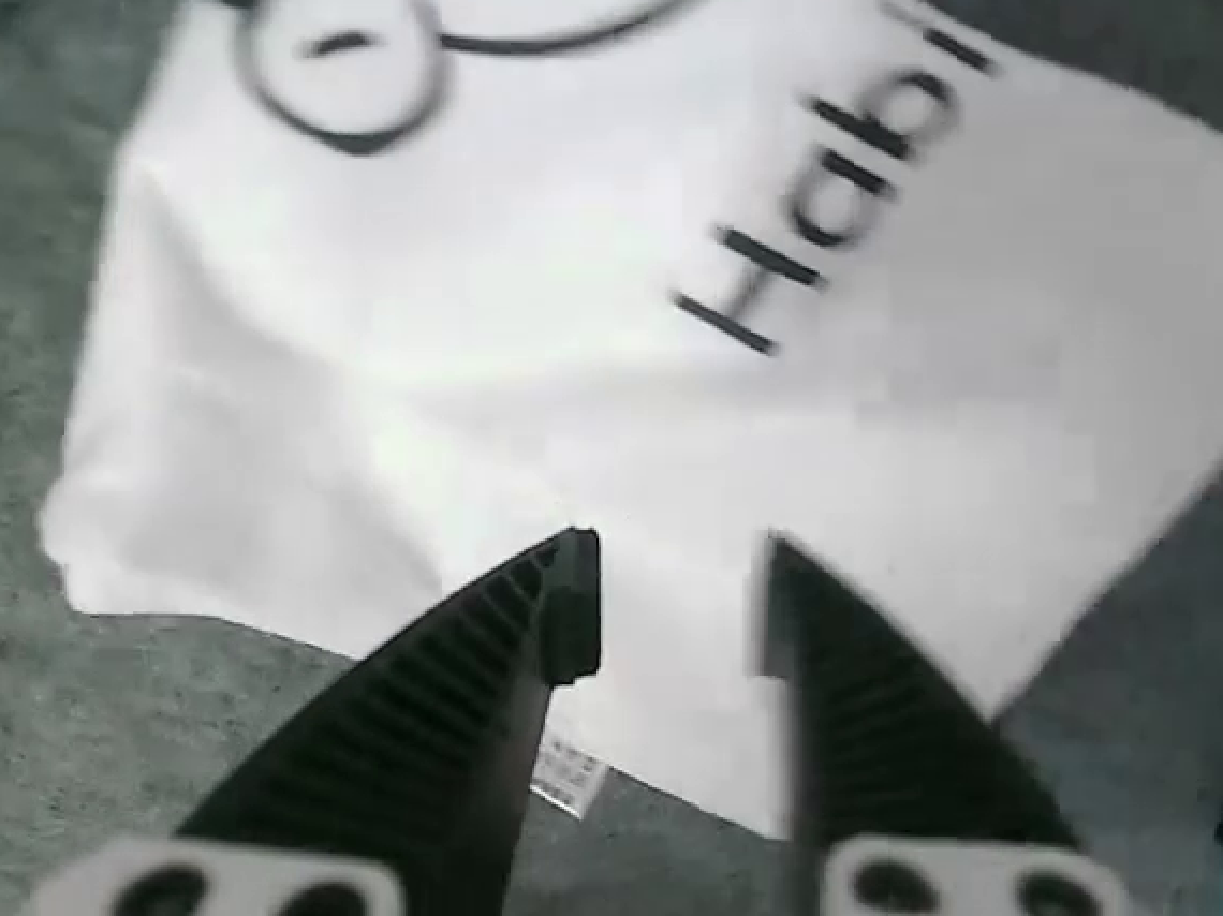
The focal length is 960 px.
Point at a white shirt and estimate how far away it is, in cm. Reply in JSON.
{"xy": [606, 316], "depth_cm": 17.0}
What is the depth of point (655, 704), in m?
0.21
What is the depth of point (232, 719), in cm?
22.2
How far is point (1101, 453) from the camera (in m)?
0.18
